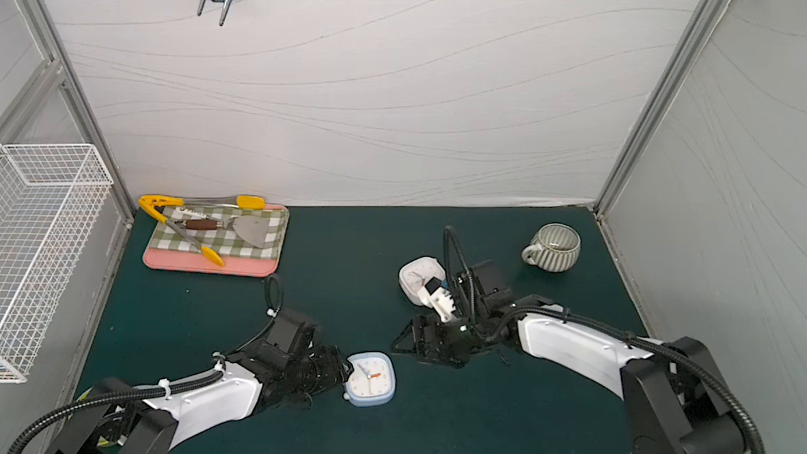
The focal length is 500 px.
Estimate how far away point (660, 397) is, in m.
0.480
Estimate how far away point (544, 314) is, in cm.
64.7
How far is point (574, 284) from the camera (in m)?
1.104
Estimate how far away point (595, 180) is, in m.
1.220
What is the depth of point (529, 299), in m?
0.714
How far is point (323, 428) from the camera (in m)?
0.885
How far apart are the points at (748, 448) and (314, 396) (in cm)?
54.6
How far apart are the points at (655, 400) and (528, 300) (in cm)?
25.1
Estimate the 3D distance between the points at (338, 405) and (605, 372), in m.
0.489
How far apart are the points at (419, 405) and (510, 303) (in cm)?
30.7
